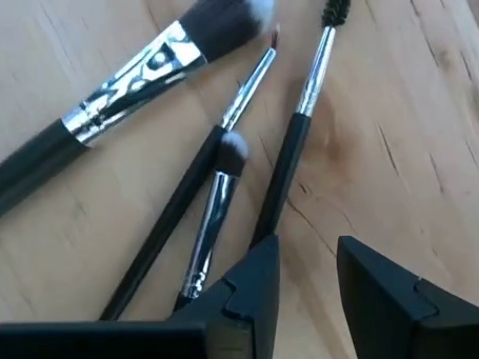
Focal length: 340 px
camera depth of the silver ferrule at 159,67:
10 centimeters
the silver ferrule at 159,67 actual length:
5 centimeters
